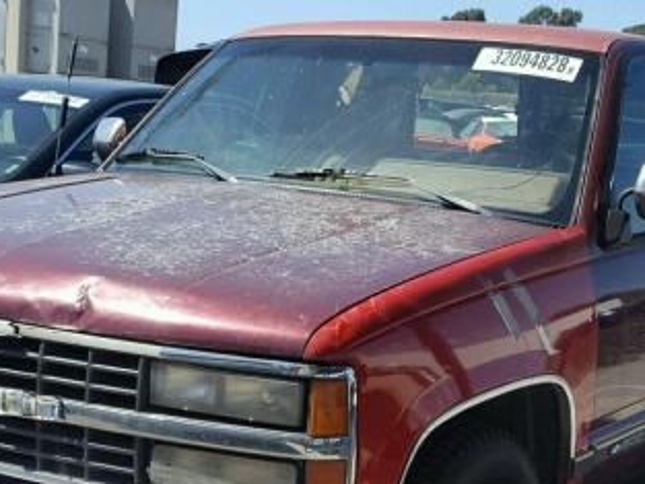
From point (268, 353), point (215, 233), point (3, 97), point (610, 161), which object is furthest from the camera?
point (3, 97)

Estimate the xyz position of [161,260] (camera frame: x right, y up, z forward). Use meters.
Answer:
(-0.40, -0.05, 3.25)

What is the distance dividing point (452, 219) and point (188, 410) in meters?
1.24

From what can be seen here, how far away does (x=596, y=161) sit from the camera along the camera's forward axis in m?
4.11

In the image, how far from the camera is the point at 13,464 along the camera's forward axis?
10.4ft

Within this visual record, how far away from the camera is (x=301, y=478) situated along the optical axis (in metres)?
2.89

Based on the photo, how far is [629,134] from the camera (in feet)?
14.5

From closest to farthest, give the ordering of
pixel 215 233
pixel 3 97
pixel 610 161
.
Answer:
1. pixel 215 233
2. pixel 610 161
3. pixel 3 97

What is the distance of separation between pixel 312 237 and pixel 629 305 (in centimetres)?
115

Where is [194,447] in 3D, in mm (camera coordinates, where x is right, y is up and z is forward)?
(-287, -463, 2934)

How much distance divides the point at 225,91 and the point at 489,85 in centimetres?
102

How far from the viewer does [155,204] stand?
392 centimetres

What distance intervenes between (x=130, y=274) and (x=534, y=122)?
1677mm

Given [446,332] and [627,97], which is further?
[627,97]

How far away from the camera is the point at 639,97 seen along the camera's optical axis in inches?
180

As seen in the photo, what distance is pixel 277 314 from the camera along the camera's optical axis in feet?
9.65

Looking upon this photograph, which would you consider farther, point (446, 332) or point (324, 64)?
point (324, 64)

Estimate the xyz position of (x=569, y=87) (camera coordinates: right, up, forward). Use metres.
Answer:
(0.80, 0.50, 4.31)

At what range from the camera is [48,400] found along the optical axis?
3.07 m

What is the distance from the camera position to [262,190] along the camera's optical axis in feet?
13.7

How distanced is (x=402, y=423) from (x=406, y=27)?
209 centimetres

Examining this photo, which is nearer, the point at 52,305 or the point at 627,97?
the point at 52,305

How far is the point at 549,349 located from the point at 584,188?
66 cm
